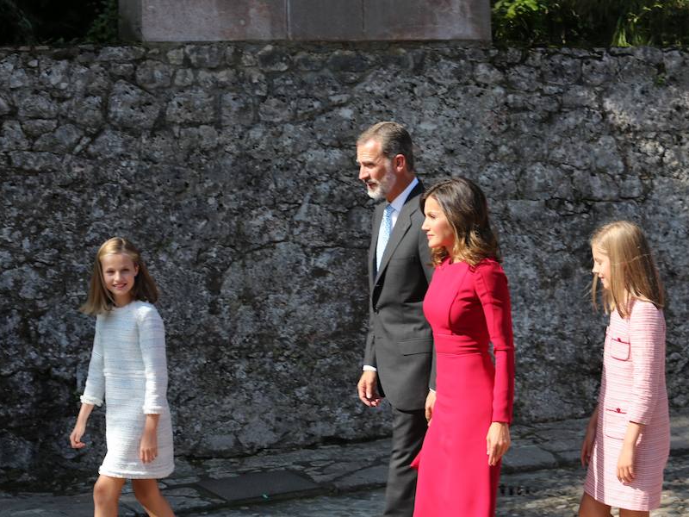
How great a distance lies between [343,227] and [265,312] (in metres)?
0.67

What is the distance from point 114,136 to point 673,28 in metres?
4.51

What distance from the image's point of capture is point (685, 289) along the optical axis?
45.1ft

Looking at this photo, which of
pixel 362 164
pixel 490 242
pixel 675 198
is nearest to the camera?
pixel 490 242

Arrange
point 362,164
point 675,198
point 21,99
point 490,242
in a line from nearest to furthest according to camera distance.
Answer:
point 490,242, point 362,164, point 21,99, point 675,198

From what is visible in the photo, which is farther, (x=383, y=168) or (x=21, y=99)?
(x=21, y=99)

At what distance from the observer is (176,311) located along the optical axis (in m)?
12.0

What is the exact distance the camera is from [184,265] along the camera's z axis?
12.0 metres

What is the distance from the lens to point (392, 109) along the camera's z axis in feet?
42.0

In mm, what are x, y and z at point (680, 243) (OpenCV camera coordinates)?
(2037, -91, 13751)

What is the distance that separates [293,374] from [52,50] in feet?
7.35

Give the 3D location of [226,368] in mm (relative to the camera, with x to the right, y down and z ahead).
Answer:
(-631, 589, 12179)

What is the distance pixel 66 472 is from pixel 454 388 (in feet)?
14.6

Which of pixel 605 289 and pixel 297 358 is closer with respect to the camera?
pixel 605 289

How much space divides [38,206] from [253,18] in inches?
67.3

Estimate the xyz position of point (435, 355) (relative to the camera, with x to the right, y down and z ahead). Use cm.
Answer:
(33, 35, 818)

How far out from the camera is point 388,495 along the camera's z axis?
8.59m

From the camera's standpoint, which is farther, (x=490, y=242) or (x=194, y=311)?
(x=194, y=311)

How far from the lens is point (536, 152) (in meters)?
13.3

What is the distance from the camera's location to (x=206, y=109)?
39.8 feet

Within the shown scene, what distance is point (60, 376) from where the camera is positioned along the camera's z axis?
11.6 metres

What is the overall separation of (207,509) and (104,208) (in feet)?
6.49

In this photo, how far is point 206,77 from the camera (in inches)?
479
